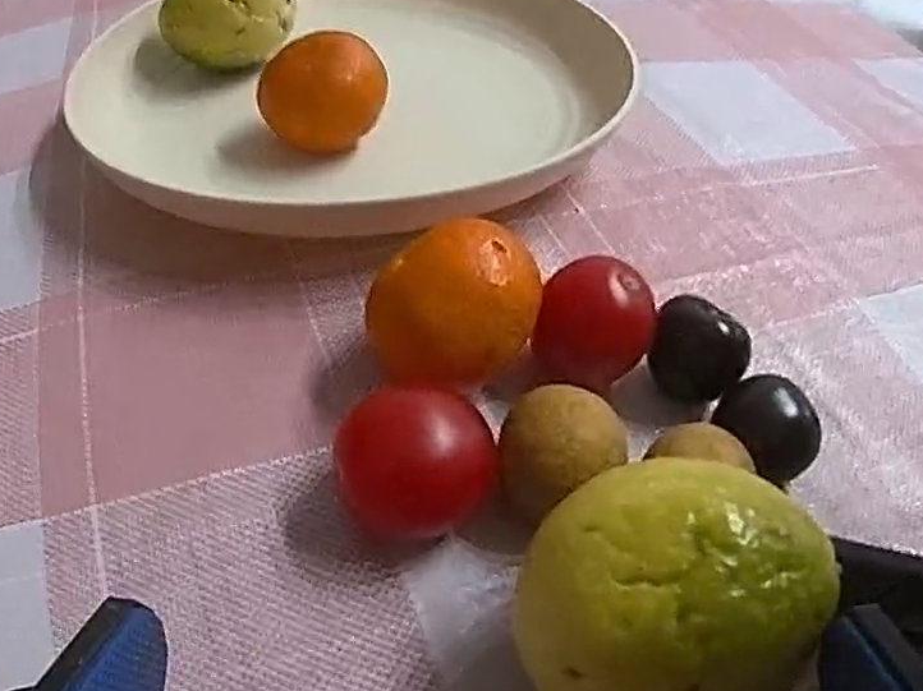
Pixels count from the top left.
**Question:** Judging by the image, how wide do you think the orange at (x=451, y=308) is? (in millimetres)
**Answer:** 40 mm

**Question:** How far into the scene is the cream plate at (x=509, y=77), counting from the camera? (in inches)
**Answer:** 11.3 in

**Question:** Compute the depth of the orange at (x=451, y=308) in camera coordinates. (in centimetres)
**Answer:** 16.1 cm

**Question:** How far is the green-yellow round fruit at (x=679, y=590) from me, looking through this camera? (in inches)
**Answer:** 4.2 in

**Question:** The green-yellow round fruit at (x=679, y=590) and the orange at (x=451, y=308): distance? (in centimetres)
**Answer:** 7.9 cm

